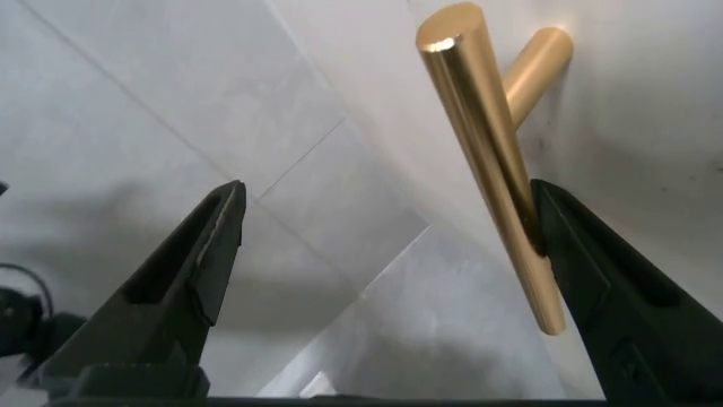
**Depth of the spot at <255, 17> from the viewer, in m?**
~0.464 m

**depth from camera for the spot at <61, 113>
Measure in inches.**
~16.9 in

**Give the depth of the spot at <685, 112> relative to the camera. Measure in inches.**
~5.0 in

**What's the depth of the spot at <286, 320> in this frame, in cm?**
~77.5 cm

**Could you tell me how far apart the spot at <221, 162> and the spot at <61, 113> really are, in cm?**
~18.9 cm

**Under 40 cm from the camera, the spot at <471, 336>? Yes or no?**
no

